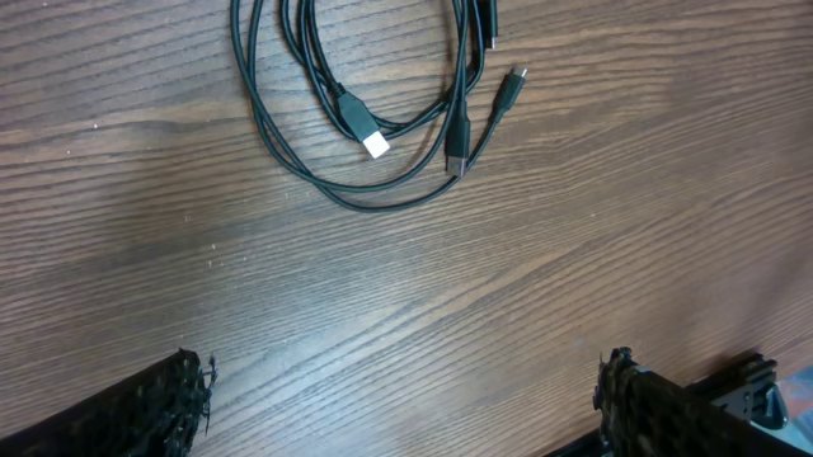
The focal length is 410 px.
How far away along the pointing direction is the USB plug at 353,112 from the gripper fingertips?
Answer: About 17.7 cm, forward only.
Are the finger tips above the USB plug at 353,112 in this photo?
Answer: No.
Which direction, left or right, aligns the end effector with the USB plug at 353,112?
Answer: Left, that's it.
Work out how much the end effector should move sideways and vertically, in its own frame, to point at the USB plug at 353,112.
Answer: You'd move 3.2 cm to the left and 2.7 cm up.
